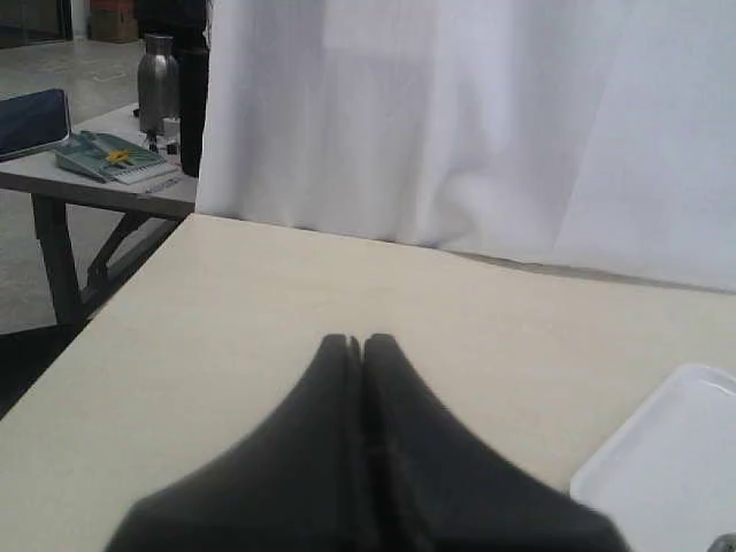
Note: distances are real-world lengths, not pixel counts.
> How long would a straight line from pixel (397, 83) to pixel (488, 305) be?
About 264 millimetres
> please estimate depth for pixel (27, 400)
About 394 millimetres
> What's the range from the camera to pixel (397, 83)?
About 633 millimetres
